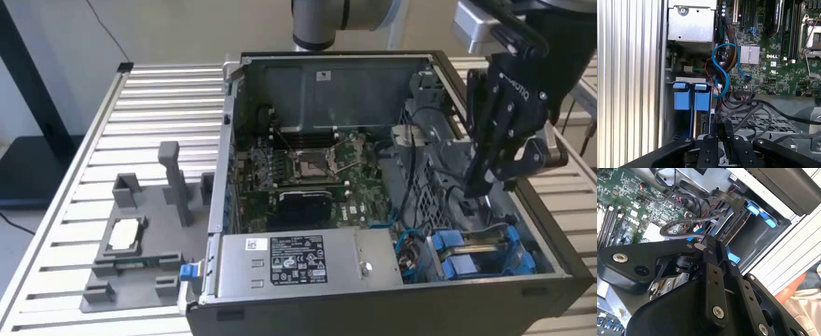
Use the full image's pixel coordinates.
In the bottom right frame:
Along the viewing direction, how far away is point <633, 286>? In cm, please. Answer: 6.5
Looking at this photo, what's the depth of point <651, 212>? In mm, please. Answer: 306
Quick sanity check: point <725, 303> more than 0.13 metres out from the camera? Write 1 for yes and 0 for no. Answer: 0
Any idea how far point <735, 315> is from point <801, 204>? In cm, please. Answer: 15.7
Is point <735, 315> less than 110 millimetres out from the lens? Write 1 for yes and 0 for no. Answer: 1
